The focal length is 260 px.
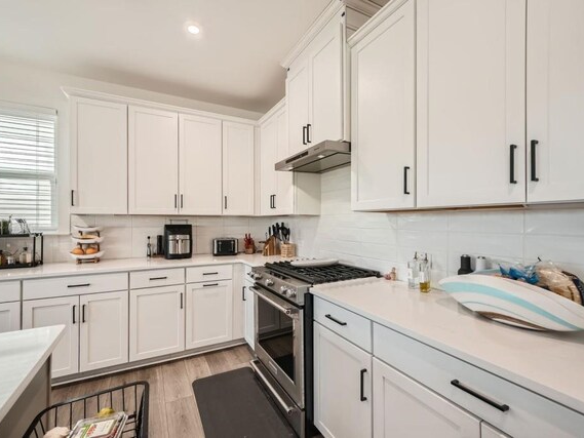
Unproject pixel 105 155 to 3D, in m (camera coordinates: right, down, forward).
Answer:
(-1.78, -0.60, 2.40)

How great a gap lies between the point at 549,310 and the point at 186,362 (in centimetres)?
261

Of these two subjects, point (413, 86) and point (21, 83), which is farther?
point (21, 83)

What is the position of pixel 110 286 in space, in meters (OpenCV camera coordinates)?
(-1.55, 0.57, 2.14)

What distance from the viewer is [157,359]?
2361 millimetres

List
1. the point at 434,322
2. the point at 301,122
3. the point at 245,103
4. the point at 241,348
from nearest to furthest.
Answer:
the point at 434,322, the point at 301,122, the point at 241,348, the point at 245,103

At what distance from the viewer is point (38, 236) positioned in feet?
7.42

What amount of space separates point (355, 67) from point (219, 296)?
7.52ft

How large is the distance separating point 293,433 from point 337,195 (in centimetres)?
178

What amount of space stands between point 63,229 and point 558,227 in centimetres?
362

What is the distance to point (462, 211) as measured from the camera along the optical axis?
148 cm

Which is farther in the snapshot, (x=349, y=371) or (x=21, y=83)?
(x=21, y=83)

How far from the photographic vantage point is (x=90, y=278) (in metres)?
2.08

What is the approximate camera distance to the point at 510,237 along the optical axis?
130 centimetres

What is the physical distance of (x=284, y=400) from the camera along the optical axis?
1699 mm

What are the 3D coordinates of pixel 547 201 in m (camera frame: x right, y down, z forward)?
(0.88, -0.06, 0.95)

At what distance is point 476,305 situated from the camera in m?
1.10

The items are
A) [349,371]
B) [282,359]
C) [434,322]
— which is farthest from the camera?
[282,359]

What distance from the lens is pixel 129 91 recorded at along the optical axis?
2.76 m

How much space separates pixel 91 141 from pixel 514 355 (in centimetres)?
317

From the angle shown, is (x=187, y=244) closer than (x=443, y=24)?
No

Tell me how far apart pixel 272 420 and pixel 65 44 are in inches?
131

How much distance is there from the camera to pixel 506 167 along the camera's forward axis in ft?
3.44
